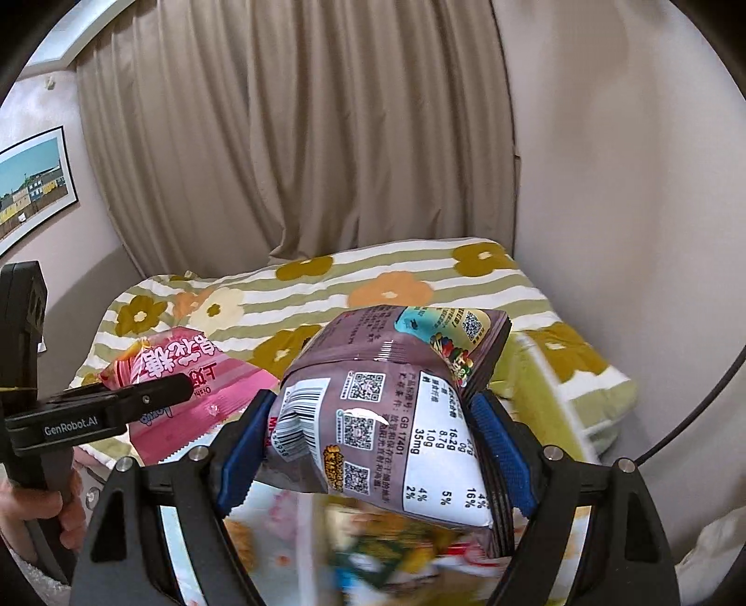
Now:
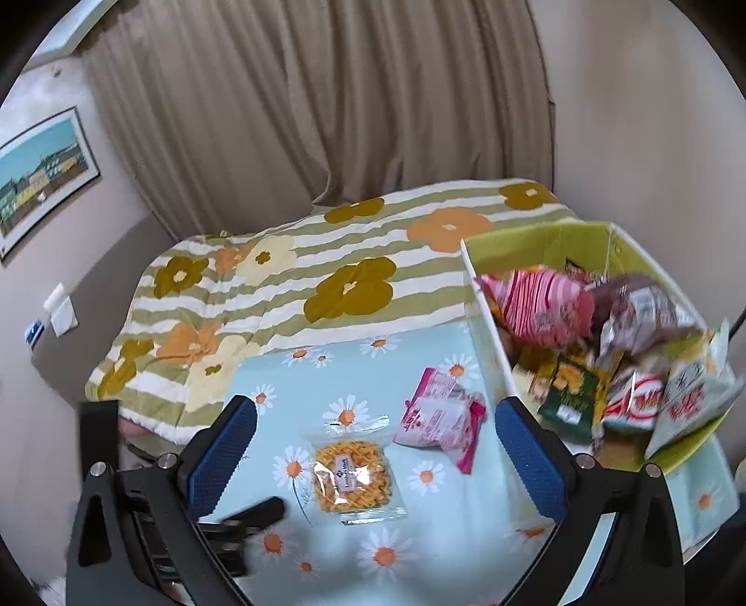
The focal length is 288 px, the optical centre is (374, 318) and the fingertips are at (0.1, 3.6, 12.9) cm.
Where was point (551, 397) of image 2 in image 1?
[357, 542]
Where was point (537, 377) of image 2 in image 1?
[358, 516]
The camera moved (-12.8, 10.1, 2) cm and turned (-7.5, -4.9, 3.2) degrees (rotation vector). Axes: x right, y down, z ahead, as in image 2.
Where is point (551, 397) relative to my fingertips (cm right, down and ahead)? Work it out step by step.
Same point in image 1: (357, 542)
Lens distortion: too large to triangulate
Estimated depth ~ 19.2 cm
Right of the camera ~ 14.2 cm
Down from the camera ~ 6.3 cm
Offset = (right, down, depth) - fingertips = (14.2, 6.3, 19.2) - (0.1, 3.6, 12.9) = (14.1, 2.7, 6.3) cm
Would closing now pinch that exact spot? no
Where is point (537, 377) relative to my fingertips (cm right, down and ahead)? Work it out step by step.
Same point in image 1: (358, 516)
Lens distortion: too large to triangulate
Estimated depth ~ 22.3 cm
Right of the camera ~ 14.6 cm
Down from the camera ~ 5.3 cm
Offset = (right, down, depth) - fingertips = (14.6, 5.3, 22.3) - (0.1, 3.6, 12.9) = (14.5, 1.7, 9.4) cm
Would closing now pinch that exact spot? no
